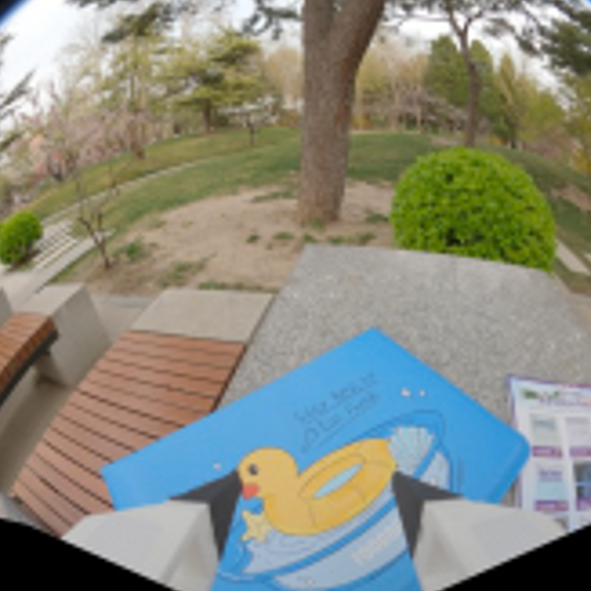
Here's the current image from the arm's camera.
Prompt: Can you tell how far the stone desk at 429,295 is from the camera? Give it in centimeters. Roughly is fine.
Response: 50 centimeters.

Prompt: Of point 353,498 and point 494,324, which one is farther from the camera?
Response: Point 494,324.

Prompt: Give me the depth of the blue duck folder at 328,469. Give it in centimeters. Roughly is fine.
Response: 22 centimeters.

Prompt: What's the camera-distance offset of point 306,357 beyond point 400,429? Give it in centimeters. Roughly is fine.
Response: 14 centimeters.

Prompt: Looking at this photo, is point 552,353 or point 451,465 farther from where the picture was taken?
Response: Point 552,353.

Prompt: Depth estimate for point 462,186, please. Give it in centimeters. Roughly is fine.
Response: 129 centimeters.

